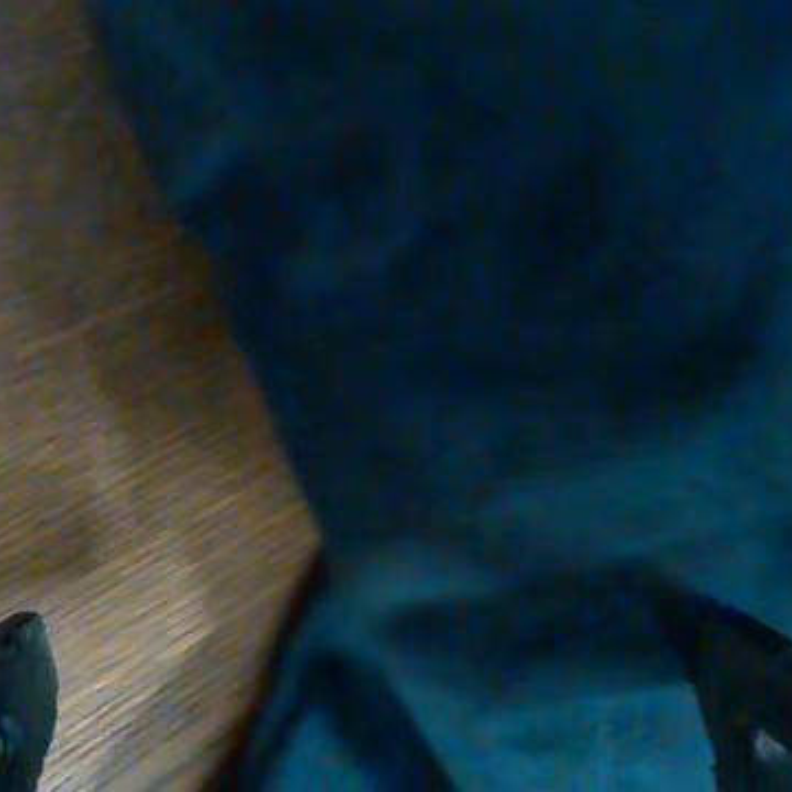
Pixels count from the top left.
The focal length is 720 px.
In end-effector terms, how much left/right and up/down until the tool tip points at the cloth at (566, 216)?
3.3 centimeters to the right, 4.6 centimeters up
Tell me the along-axis distance from the gripper's tips to the cloth at (566, 216).
5.3 centimeters
